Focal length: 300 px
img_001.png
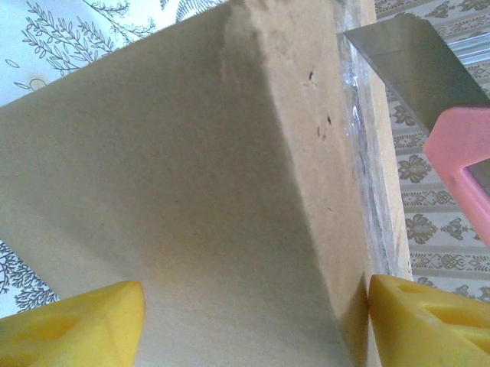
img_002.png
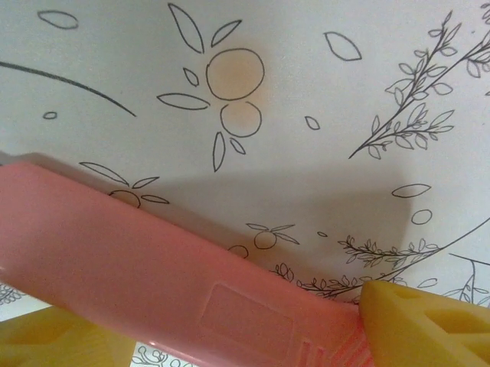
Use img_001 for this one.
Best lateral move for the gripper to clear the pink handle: left.
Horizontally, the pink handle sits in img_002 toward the left.
